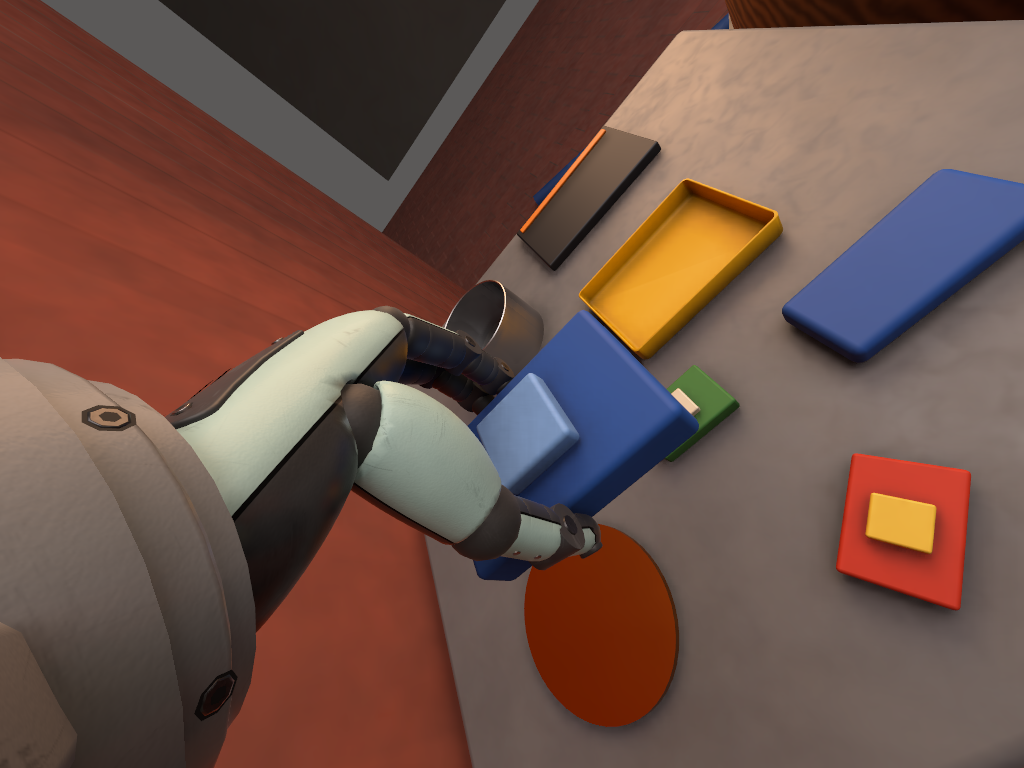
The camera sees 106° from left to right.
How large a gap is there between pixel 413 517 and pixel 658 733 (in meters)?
0.402

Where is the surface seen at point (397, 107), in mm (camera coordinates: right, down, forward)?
(-1397, -3374, 4703)

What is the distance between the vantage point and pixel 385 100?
4622 mm

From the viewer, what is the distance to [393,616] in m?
0.572

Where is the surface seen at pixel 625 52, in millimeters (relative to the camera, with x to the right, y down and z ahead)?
(686, -2002, 2328)

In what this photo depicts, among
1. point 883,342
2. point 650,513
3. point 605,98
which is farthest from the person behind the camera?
point 605,98

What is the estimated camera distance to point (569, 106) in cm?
255.7

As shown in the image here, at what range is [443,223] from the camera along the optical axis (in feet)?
10.890

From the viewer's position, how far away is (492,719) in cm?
44.4

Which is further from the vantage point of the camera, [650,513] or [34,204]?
[34,204]

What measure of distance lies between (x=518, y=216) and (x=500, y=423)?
2600mm

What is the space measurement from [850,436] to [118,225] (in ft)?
4.005

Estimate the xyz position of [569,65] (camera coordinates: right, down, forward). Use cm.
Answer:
(41.3, -228.8, 276.9)

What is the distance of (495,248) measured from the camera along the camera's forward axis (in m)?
2.552

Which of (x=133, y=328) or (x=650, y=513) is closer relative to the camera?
(x=650, y=513)

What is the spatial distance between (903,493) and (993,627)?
3.29 inches

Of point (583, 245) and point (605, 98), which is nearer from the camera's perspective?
point (583, 245)

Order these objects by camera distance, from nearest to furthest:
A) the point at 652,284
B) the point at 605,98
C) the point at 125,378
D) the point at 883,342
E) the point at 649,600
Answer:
the point at 883,342
the point at 649,600
the point at 652,284
the point at 125,378
the point at 605,98

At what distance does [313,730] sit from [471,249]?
2.724 metres

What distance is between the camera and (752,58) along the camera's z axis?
0.532m

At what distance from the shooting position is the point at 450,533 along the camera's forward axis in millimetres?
84

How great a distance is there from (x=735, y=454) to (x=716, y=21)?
2.494 meters

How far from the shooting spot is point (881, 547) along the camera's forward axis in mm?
269
